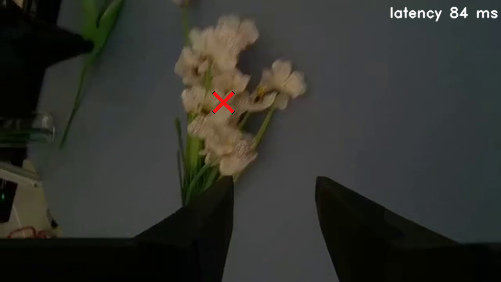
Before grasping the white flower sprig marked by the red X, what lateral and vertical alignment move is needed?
left by 31 millimetres; up by 20 millimetres
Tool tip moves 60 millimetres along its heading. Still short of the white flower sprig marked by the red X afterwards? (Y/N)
Y
